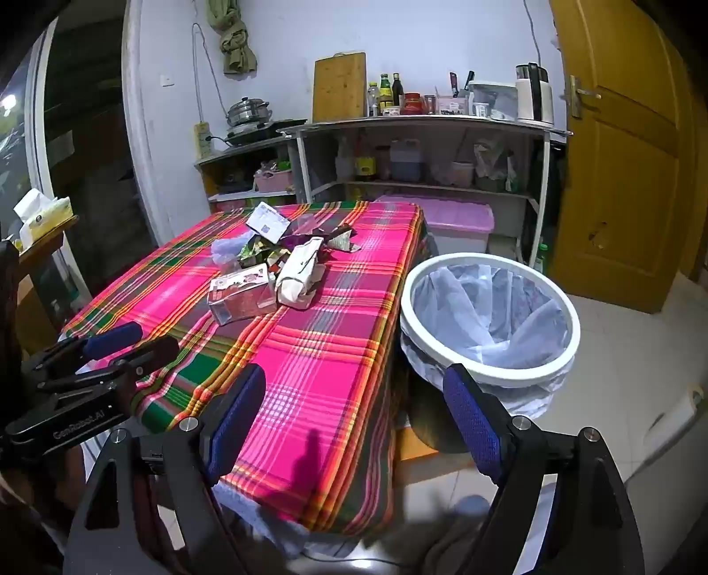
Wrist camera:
Find the depth of pixel (571, 172).
[a] 28.6 inches
[b] 99.7 inches
[c] 15.3 inches
[d] 53.4 inches
a

Please report the distance between the lens and pixel (517, 192).
[a] 68.1 inches
[b] 40.4 inches
[c] 14.2 inches
[d] 24.0 inches
b

What's the camera depth reading for pixel (425, 456)?
[a] 16.0 inches
[b] 34.1 inches
a

How far off is pixel (517, 192) from pixel (382, 155)?
[a] 27.2 inches
[b] 48.7 inches
a

Roughly how far is pixel (297, 270) from pixel (425, 456) in the actual scene?
[a] 32.1 inches
[b] 14.9 inches
b

